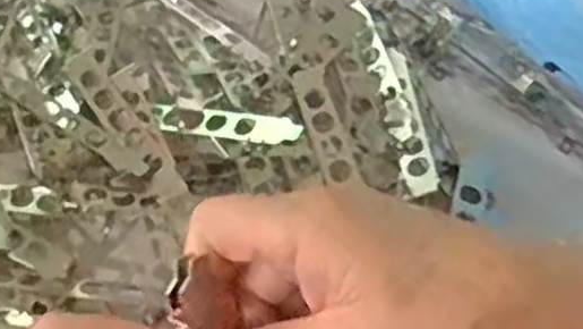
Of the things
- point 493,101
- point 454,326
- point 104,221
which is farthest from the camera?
point 493,101

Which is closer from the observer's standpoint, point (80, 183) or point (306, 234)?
point (306, 234)

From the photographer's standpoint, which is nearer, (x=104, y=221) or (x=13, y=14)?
(x=104, y=221)

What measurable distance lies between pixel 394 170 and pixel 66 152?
18.6 centimetres

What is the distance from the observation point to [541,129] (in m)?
0.53

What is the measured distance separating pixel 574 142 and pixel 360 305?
28.9cm

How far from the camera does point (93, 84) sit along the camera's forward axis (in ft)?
1.64

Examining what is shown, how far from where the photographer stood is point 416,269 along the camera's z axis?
27.9 centimetres

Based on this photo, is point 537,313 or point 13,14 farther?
point 13,14

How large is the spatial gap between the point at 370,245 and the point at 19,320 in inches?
7.95

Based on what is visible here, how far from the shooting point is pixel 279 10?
57.3cm

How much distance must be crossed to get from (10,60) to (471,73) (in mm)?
292

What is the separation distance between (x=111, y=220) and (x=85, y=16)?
157 millimetres

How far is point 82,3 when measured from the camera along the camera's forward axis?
547mm

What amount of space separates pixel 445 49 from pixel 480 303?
0.31 meters

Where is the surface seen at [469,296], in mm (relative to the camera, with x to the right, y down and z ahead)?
(55, 41, 272)

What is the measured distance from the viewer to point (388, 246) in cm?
28.4

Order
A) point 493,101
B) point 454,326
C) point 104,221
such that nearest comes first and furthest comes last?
point 454,326 → point 104,221 → point 493,101

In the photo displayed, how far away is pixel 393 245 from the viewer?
0.28 metres

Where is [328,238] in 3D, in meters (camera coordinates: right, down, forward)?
(0.012, 0.025, 0.289)

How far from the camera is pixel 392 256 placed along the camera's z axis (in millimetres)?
282

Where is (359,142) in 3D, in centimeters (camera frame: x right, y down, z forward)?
(3.9, -1.3, 49.2)

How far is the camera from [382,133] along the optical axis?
503 mm
